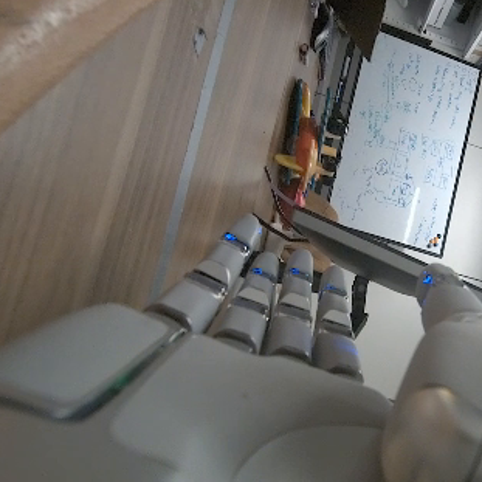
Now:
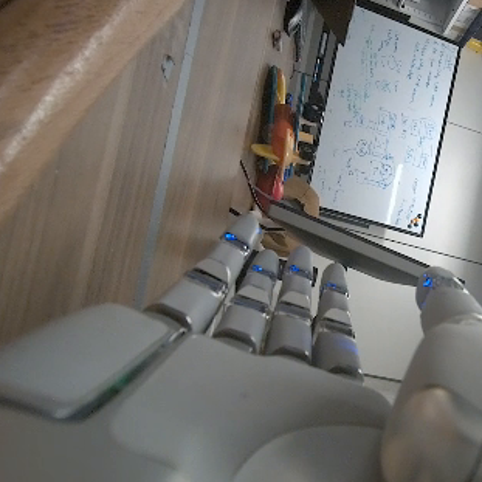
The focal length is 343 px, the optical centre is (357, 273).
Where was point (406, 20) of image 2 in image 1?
[428, 45]
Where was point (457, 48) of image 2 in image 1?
[478, 72]
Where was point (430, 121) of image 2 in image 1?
[450, 142]
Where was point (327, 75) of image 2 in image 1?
[349, 96]
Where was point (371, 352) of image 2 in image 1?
[386, 375]
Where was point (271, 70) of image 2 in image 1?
[298, 83]
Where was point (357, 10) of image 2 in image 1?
[380, 33]
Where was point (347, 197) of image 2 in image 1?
[366, 216]
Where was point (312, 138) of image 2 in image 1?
[335, 152]
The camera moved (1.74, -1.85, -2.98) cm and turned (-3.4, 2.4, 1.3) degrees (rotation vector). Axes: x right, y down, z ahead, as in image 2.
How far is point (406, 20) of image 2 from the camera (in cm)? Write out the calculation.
Same point in image 1: (428, 45)
Lens distortion: small, but non-square pixels can throw off triangulation
Depth by eye: about 203.5 cm
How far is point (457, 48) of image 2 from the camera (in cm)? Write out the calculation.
Same point in image 1: (478, 72)
Lens distortion: small, but non-square pixels can throw off triangulation
Depth by eye: about 210.5 cm
